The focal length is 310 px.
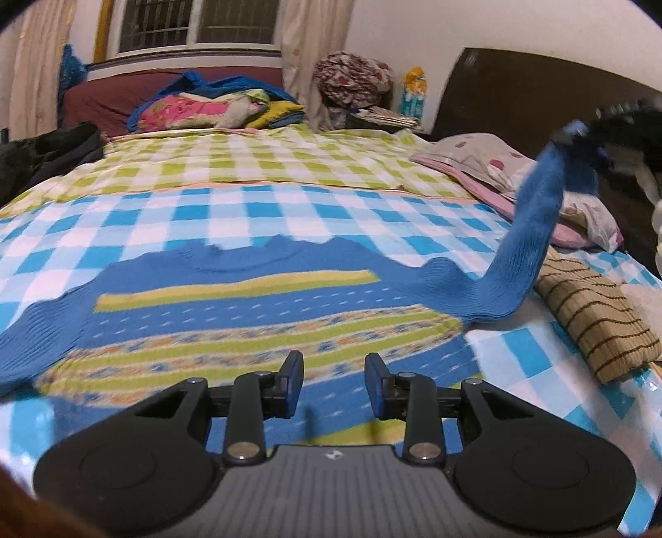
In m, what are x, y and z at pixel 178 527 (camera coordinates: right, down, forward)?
(-0.026, 0.041, 0.035)

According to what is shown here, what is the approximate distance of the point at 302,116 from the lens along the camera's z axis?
5.356 ft

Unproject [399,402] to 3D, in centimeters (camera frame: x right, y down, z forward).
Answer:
(2.2, 3.9, 9.9)

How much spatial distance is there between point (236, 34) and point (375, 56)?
106.2cm

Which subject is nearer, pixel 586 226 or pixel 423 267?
pixel 423 267

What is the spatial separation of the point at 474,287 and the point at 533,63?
1.249m

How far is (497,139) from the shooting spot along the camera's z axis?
0.835 m

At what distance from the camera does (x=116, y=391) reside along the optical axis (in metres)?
0.162

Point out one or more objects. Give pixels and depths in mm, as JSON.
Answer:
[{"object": "blue knit sweater", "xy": [248, 315], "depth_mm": 247}, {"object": "tan striped knit garment", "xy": [596, 319], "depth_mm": 277}, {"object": "dark headboard", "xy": [517, 95], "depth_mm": 917}]

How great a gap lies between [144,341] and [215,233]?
0.666 ft

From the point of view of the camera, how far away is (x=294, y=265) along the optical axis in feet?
1.043

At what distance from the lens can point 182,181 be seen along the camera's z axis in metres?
0.514

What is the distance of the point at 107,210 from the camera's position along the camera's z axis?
1.265ft

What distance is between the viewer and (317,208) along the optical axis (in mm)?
489

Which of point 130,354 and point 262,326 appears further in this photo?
point 262,326

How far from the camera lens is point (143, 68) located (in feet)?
4.563

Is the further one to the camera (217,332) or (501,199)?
(501,199)
